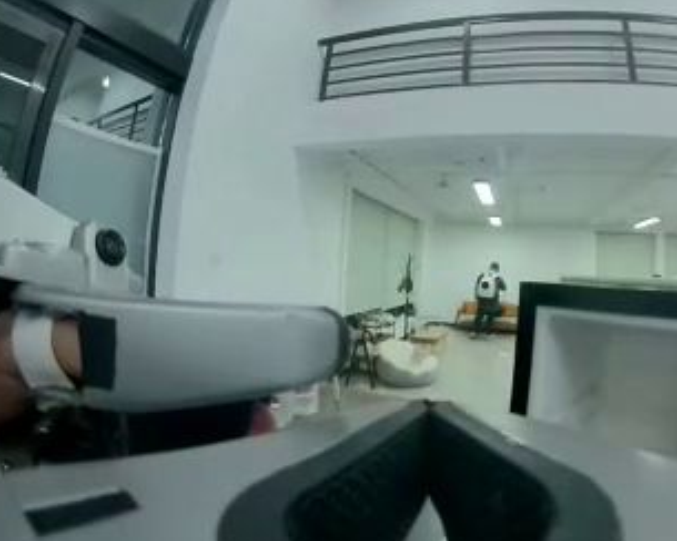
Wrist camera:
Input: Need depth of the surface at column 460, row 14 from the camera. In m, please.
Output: I'd say 2.70 m.
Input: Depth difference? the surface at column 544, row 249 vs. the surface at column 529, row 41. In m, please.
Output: The gap is 3.77 m.
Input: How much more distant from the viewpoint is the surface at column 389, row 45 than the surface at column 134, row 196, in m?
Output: Roughly 0.64 m.
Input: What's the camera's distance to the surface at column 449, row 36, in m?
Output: Its depth is about 2.73 m.
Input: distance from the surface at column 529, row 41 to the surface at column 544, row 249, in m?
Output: Roughly 4.93 m.
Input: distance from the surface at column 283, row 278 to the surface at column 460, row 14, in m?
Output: About 3.29 m apart.
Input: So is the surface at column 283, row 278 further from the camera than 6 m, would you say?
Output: No.
